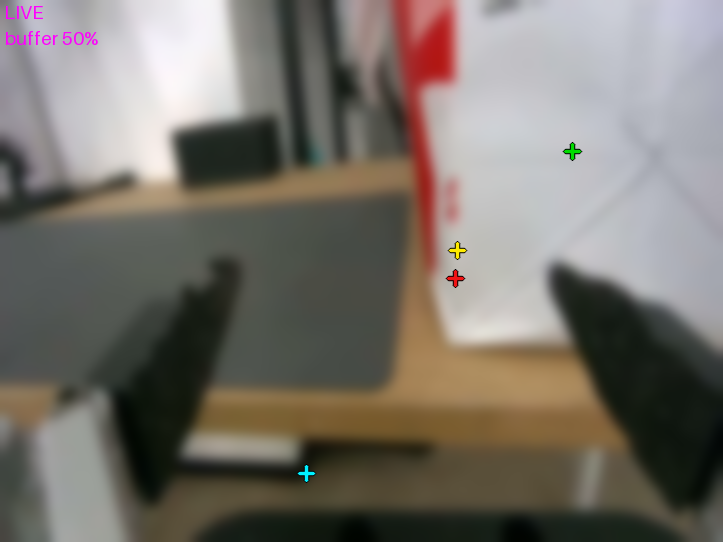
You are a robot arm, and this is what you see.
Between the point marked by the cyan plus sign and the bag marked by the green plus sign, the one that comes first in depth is the bag marked by the green plus sign.
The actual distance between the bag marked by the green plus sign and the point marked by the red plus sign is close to 8.7 centimeters.
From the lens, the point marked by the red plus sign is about 24.2 centimeters away.
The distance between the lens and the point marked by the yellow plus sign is 23.8 centimeters.
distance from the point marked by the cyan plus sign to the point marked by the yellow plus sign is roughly 117.0 centimeters
